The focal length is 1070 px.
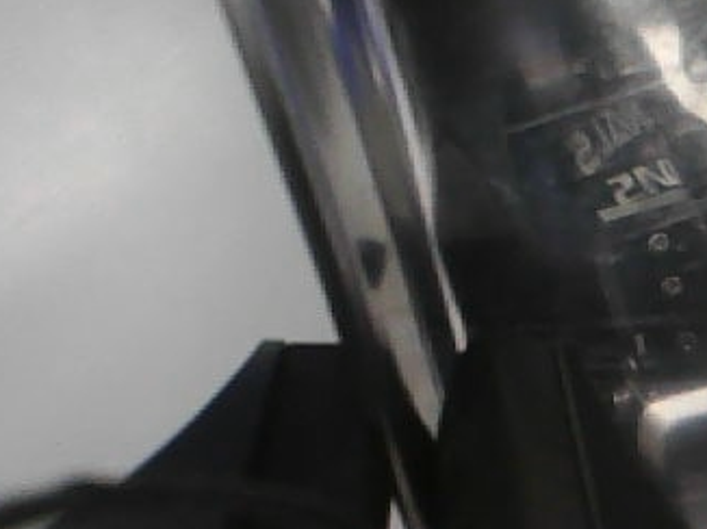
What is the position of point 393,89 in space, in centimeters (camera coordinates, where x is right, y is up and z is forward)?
(0.5, 2.3, 13.7)

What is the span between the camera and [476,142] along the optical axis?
0.141m

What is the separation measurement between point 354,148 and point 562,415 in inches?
1.89

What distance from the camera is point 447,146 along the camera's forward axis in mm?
142

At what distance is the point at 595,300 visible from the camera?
5.92 inches

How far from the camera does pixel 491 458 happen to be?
0.096 m

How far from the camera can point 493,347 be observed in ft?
0.372

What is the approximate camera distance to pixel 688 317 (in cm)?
15.2

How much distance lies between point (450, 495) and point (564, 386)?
0.061ft

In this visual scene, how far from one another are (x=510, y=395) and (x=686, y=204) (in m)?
0.054

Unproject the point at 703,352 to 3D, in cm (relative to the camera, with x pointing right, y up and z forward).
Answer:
(5.1, -1.3, 15.4)

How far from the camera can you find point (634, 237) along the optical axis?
5.76 inches

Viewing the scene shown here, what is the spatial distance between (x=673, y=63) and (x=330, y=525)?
3.28 inches

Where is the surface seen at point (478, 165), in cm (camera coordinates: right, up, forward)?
(1.7, 1.3, 14.3)

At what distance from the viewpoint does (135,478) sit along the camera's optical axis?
0.279 feet

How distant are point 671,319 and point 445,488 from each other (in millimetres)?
67

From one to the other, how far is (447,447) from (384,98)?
0.051 metres

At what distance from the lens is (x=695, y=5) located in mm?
135
